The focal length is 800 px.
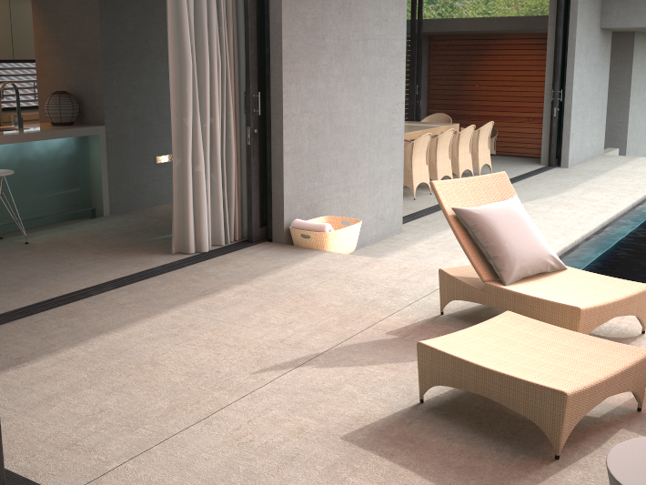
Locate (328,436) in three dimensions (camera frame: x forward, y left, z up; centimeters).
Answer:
(344, -2, -82)

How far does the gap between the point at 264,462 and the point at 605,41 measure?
13.5 m

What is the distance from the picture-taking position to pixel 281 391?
389 centimetres

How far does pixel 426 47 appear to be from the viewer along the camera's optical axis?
19358mm

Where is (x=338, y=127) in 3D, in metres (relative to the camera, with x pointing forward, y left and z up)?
(7.39, -0.14, 1.06)

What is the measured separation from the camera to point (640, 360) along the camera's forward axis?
3553 millimetres

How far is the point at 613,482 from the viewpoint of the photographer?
7.75 ft

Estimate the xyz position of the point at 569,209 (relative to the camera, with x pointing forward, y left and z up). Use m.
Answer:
(10.03, -3.05, 0.41)

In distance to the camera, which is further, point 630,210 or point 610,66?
point 610,66

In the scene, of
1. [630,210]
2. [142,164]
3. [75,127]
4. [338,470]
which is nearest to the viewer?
[338,470]

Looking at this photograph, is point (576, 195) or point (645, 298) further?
point (576, 195)

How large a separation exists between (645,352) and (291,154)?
3837 mm

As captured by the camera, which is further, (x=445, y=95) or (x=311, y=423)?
(x=445, y=95)

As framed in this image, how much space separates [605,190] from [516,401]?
8.80 m

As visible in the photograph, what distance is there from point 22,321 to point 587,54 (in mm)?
11627

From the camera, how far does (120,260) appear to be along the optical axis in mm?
6262

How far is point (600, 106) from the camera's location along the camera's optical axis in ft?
49.1

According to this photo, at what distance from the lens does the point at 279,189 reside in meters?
6.81

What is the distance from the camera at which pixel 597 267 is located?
7372 millimetres

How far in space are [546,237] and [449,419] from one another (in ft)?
17.4

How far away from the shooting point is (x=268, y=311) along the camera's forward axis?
200 inches

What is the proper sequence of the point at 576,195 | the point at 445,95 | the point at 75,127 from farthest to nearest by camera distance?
the point at 445,95 → the point at 576,195 → the point at 75,127

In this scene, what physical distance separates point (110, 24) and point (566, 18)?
850 centimetres
